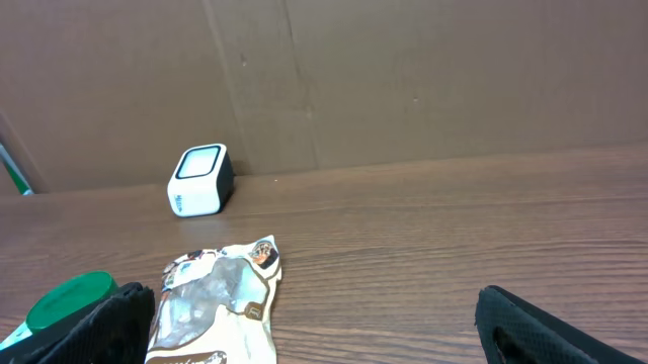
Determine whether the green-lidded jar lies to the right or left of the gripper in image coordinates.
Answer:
left
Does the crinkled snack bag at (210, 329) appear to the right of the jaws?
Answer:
no
